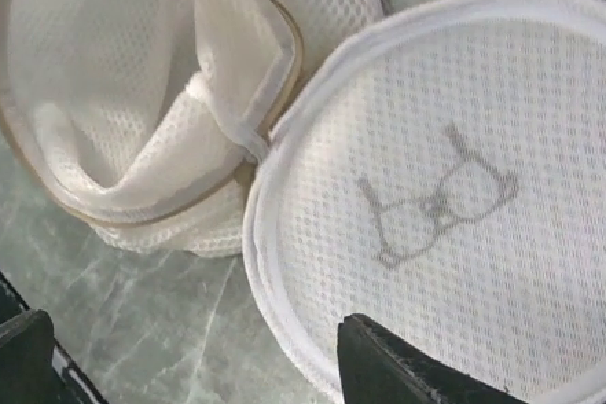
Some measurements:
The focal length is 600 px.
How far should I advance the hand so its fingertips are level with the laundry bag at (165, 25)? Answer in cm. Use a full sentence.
The approach-axis offset between the TCP and the laundry bag at (165, 25) is 20.0 centimetres.

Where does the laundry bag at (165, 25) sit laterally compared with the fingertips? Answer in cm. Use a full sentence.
The left-right offset of the laundry bag at (165, 25) with respect to the end effector is 2.2 centimetres to the left.

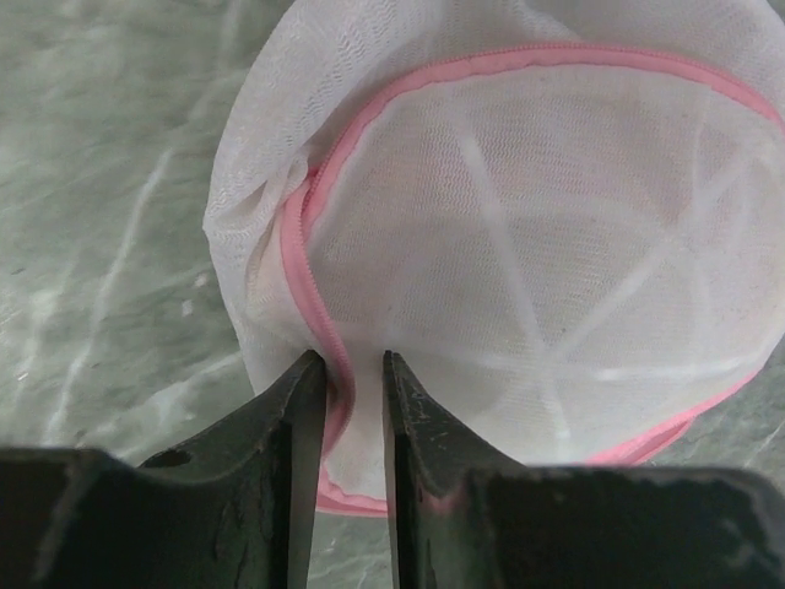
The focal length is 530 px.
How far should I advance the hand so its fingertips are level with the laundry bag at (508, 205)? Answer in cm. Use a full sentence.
The approach-axis offset between the TCP and the laundry bag is 1.2 centimetres.

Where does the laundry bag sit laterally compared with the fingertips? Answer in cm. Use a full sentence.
The left-right offset of the laundry bag with respect to the end effector is 3.6 centimetres to the right.

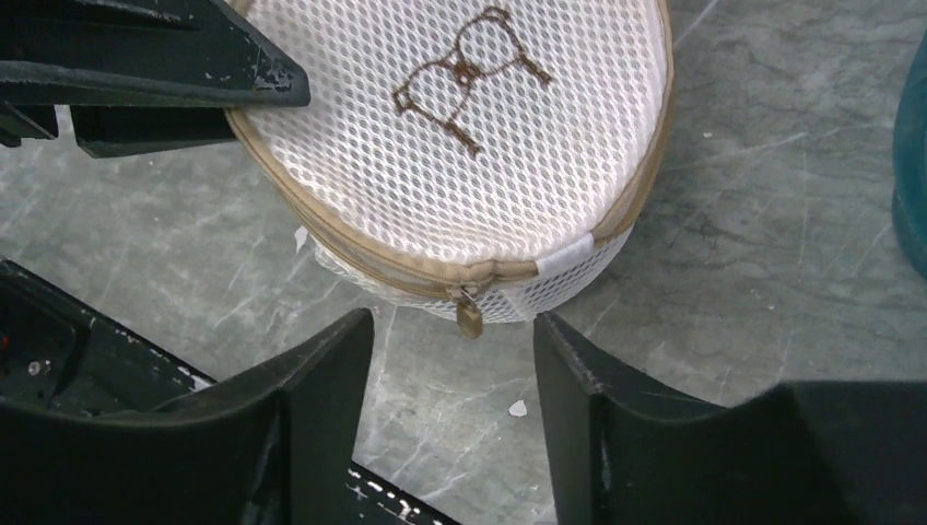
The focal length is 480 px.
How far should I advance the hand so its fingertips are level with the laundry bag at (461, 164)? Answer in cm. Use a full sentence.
The approach-axis offset between the TCP and the laundry bag at (461, 164) is 5.7 centimetres.

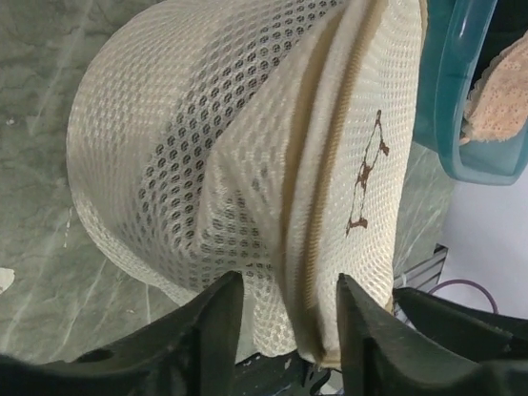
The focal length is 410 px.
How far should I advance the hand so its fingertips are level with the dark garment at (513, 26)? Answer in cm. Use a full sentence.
The approach-axis offset between the TCP and the dark garment at (513, 26) is 34.7 centimetres.

